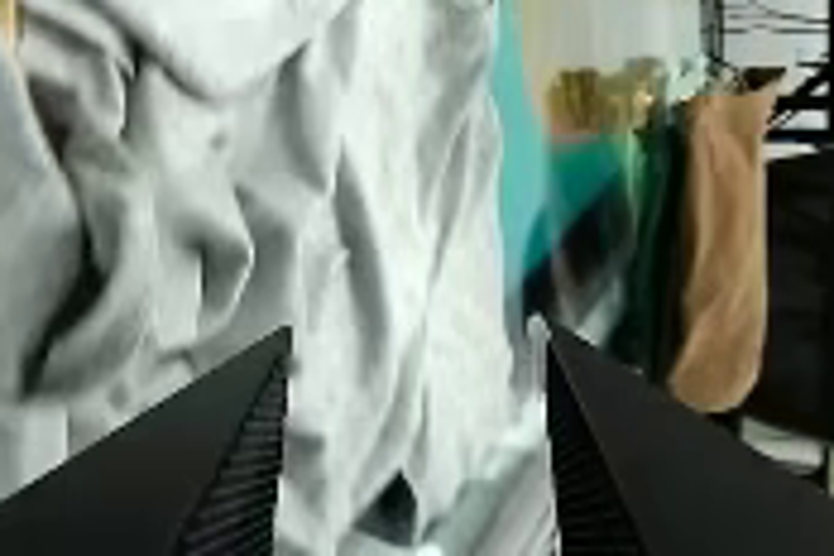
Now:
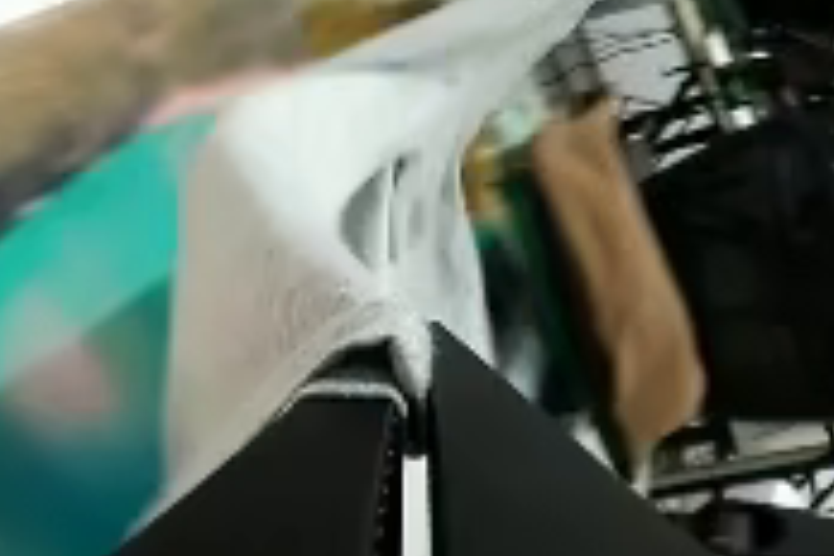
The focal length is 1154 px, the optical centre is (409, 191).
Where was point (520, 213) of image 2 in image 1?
[651, 168]
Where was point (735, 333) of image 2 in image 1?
[785, 336]
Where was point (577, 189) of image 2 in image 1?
[715, 162]
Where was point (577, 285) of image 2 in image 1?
[681, 251]
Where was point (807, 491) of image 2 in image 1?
hidden
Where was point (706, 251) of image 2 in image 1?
[786, 250]
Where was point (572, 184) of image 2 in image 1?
[713, 156]
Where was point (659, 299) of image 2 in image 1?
[750, 289]
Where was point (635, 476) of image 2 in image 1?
hidden
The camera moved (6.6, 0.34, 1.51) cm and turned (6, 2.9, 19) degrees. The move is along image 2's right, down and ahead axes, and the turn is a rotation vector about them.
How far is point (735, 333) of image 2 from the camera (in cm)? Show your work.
Same point in image 1: (785, 336)
Lens distortion: small
Corrected for the turn = (785, 336) rotated by (-6, -2.9, -19) degrees = (773, 334)
Shift in x = 773 - 735 = 38 px
Pixels from centre = 773 - 409 = 364 px
Depth = (focal length × move right - pixels from centre × move ahead) / shift = (1154 × 6.6 - 364 × 1.51) / 38 = (7616.4 - 549.64) / 38 = 7066.76 / 38 = 186.0 cm
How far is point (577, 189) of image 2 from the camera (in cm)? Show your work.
Same point in image 1: (715, 162)
Lens distortion: small
Corrected for the turn = (715, 162) rotated by (-6, -2.9, -19) degrees = (648, 193)
Shift in x = 648 - 577 = 71 px
Pixels from centre = 648 - 409 = 239 px
Depth = (focal length × move right - pixels from centre × move ahead) / shift = (1154 × 6.6 - 239 × 1.51) / 71 = (7616.4 - 360.89) / 71 = 7255.51 / 71 = 102.2 cm
